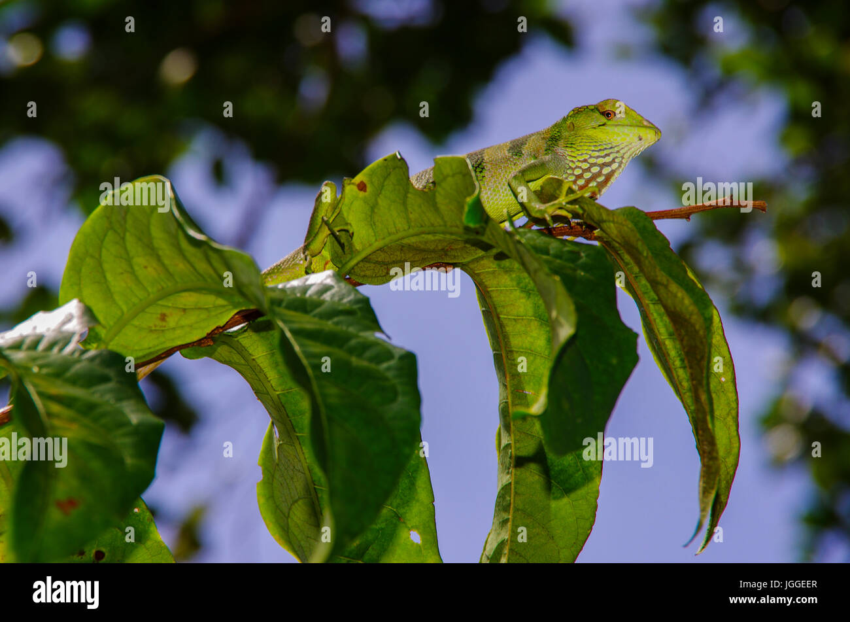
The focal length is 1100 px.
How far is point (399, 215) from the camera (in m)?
0.343
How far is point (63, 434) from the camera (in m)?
0.267
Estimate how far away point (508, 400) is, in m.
0.366
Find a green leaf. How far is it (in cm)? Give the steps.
Position in the image: (679, 345)
Edges: (628, 207), (713, 534)
Apparent size = √((713 - 628)² + (534 - 207)²) = 338 px
True size ≈ 9.9 cm
Distance = focal length × true size / apparent size = 1100 × 9.9 / 338 = 32.2 cm
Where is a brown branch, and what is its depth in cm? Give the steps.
Position in the image: (553, 232)
Edges: (0, 411), (762, 202)
Apparent size = √((762 - 0)² + (411 - 202)²) = 790 px
True size ≈ 24.7 cm
Distance = focal length × true size / apparent size = 1100 × 24.7 / 790 = 34.4 cm
